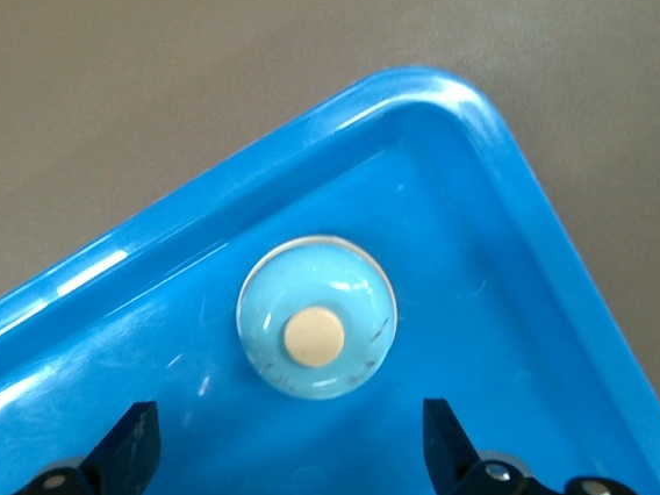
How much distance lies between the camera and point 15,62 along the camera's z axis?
18.9 cm

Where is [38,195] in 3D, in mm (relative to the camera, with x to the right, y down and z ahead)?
(-128, -23, 193)

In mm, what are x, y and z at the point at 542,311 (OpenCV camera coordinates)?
(82, 25, 176)

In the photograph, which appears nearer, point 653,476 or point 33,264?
point 653,476

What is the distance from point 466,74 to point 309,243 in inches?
3.87

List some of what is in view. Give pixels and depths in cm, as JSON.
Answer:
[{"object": "bell", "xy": [315, 331], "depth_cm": 14.9}]

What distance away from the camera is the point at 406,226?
191 millimetres

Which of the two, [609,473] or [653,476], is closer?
[653,476]

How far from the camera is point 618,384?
16.6 centimetres

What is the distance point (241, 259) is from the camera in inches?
7.54

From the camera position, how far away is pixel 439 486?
12.8 centimetres

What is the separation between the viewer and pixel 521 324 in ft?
0.626

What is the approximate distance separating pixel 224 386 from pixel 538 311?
13.4 centimetres

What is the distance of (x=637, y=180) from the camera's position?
0.193 meters

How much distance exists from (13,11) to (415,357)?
0.228 metres

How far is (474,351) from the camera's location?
19.4 cm

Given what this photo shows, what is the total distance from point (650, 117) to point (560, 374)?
115 millimetres
